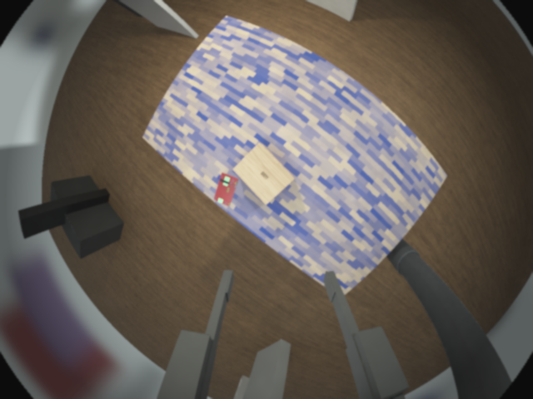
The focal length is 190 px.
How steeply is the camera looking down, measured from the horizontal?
74 deg.
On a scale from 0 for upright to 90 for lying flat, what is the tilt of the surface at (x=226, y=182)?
90 deg.
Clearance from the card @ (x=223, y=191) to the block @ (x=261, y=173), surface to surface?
2 centimetres.
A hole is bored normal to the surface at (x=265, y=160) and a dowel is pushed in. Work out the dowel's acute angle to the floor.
90 deg.
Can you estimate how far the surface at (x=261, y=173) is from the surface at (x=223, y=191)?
14 centimetres.
